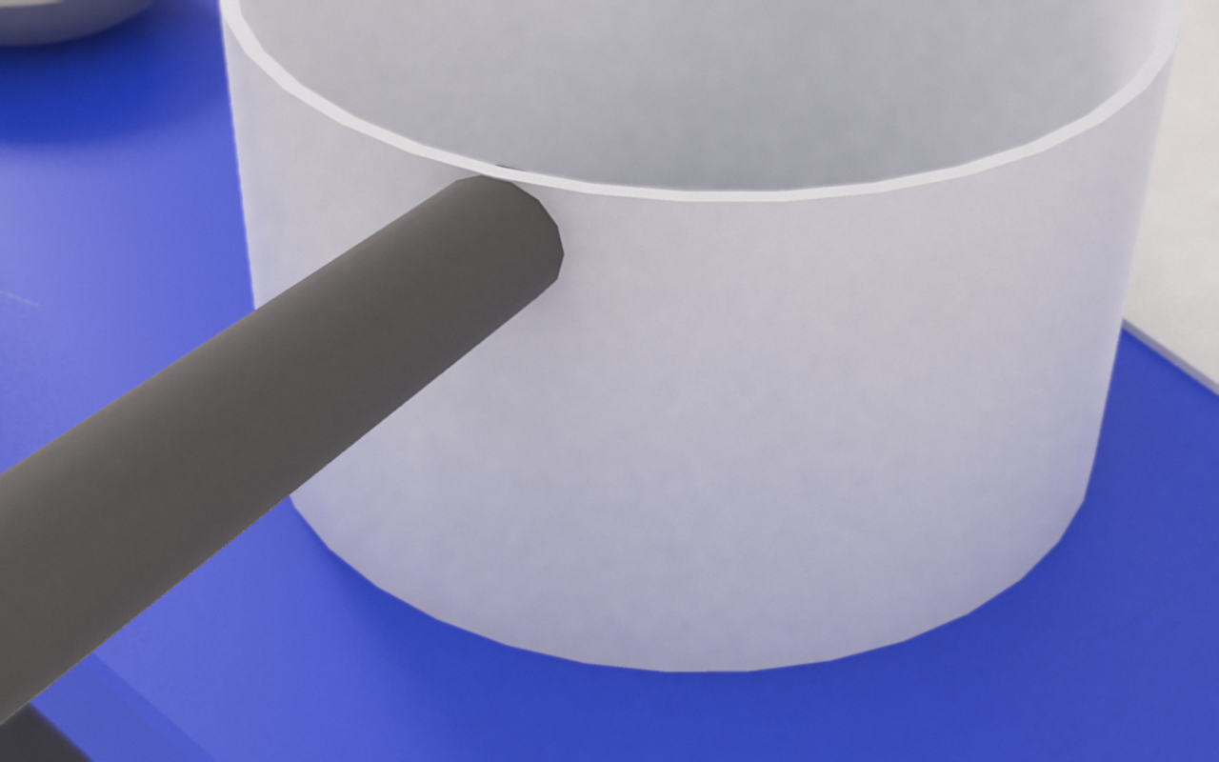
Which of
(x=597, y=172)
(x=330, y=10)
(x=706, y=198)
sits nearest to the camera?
(x=706, y=198)

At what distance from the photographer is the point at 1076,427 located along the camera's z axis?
1.368 ft

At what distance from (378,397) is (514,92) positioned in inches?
8.59

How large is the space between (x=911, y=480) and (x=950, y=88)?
5.26 inches

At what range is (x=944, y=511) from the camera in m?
0.40

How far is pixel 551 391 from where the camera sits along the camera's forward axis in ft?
1.22

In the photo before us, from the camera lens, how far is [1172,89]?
58.0cm

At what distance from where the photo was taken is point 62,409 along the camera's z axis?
46.4cm

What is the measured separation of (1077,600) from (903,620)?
0.04 m

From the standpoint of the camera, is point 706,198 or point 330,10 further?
point 330,10

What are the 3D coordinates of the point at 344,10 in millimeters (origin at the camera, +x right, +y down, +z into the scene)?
(-53, -75, 469)

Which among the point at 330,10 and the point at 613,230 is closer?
the point at 613,230

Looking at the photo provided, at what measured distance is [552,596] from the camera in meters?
0.40

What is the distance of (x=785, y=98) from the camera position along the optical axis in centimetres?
51.7

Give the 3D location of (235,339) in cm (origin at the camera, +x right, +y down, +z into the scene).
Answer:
(-4.7, -0.5, 29.0)

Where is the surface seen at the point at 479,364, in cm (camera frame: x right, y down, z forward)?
(-2.1, -0.3, 37.4)

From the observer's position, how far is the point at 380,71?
485 mm

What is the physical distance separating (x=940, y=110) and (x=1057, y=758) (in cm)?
16.4

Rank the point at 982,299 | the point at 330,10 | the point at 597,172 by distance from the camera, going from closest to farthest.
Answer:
the point at 982,299 < the point at 330,10 < the point at 597,172

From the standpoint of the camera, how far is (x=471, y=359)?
0.38 meters

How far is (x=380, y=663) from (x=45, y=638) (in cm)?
16.5

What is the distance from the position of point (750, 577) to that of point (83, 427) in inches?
5.97
